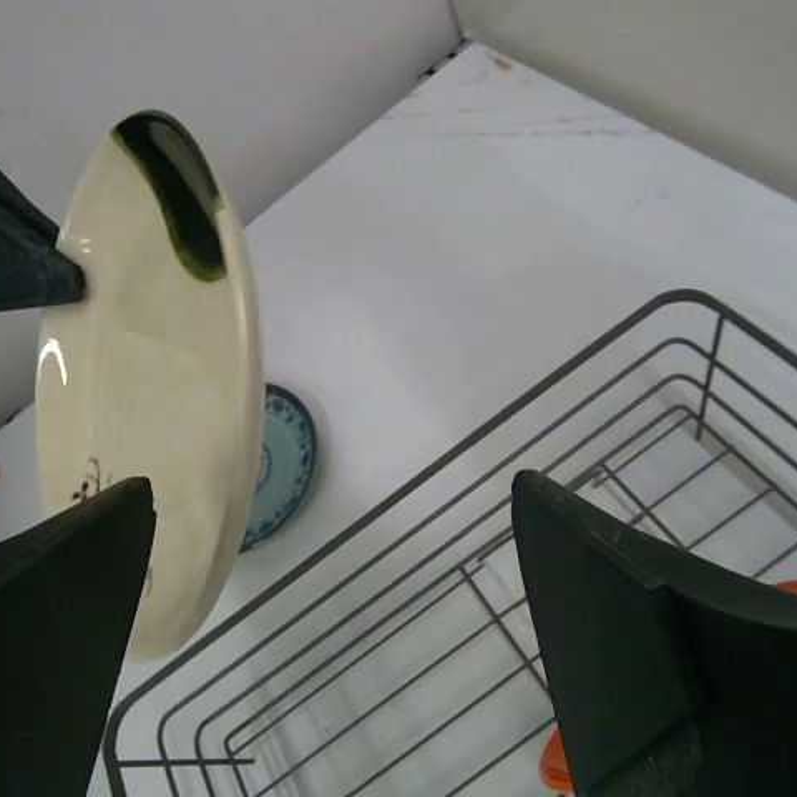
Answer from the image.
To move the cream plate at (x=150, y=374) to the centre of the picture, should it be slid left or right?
right
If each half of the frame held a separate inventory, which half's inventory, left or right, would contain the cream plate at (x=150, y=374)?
left
